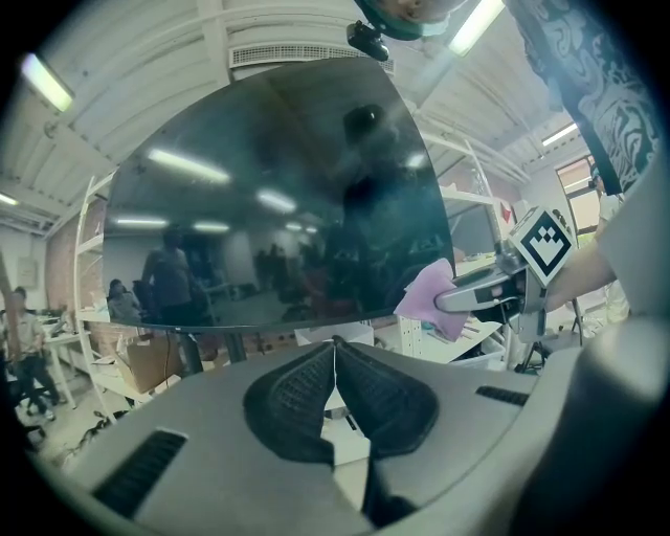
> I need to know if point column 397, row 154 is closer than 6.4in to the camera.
no
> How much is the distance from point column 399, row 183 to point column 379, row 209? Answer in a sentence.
In the real scene, point column 399, row 183 and point column 379, row 209 are separated by 2.9in, point to point.
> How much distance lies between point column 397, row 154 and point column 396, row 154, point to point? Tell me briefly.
Point column 397, row 154 and point column 396, row 154 are 0.1in apart.
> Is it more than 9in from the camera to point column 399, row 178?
yes
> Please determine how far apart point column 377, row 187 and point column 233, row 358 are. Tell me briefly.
Point column 377, row 187 and point column 233, row 358 are 25.8in apart.
